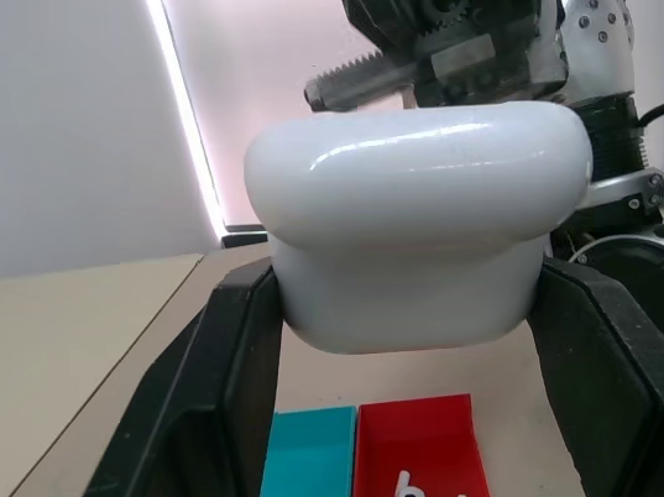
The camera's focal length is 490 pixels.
### Guess how far the spot at 481,115 is from the lens.
a) 16.0cm
b) 1.5cm
c) 7.3cm
d) 3.3cm
c

### Pick the nearer of the spot at 510,293 and the spot at 578,231.
a) the spot at 510,293
b) the spot at 578,231
a

### distance from camera to the spot at 595,354?
a) 2.3cm
b) 6.8cm
c) 3.9cm
b

### What's the depth to the spot at 341,181?
a) 7.1cm
b) 3.3cm
c) 14.9cm
a

### How far does the spot at 578,231 sit from the spot at 510,293?
a) 18.5cm
b) 37.0cm
a

